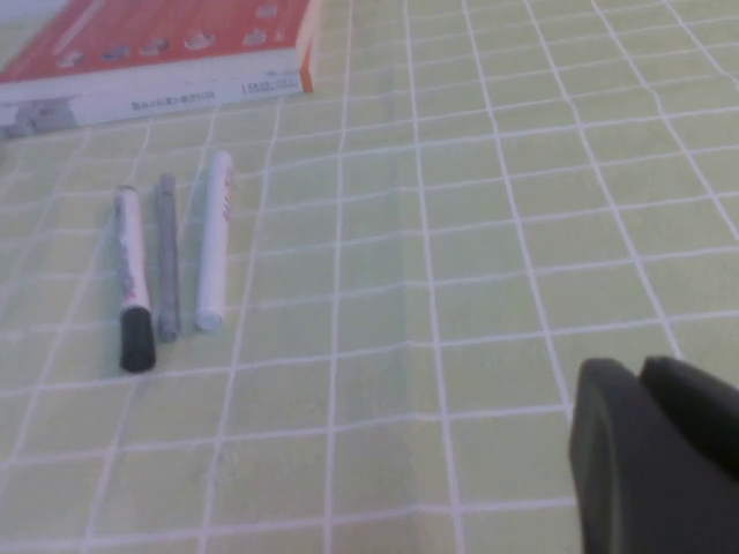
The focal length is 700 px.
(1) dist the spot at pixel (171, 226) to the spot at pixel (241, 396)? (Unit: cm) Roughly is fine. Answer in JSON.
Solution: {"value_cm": 14}
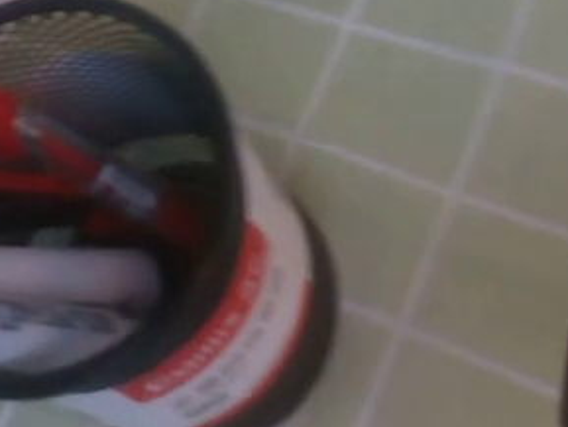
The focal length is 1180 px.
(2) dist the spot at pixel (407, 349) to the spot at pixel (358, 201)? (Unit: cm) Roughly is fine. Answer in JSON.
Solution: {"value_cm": 4}
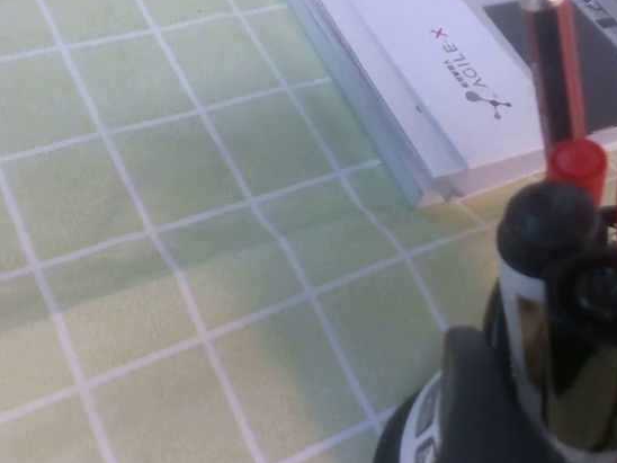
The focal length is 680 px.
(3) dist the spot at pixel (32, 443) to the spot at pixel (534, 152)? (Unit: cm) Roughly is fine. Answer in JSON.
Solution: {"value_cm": 20}
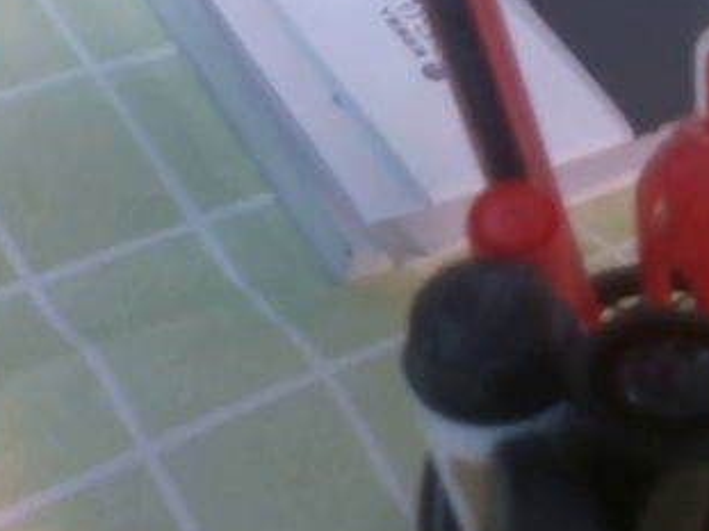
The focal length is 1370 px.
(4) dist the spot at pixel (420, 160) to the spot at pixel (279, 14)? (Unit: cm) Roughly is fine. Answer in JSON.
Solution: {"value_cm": 5}
